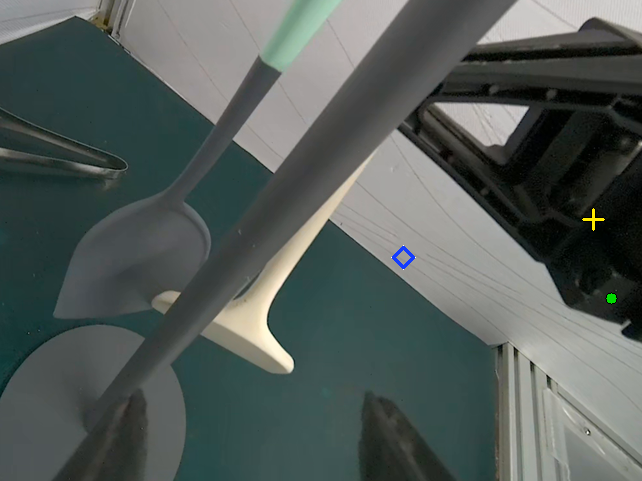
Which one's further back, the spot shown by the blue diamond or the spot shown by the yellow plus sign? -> The spot shown by the blue diamond.
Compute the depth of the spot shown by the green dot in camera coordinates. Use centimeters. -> Approximately 14.9 cm.
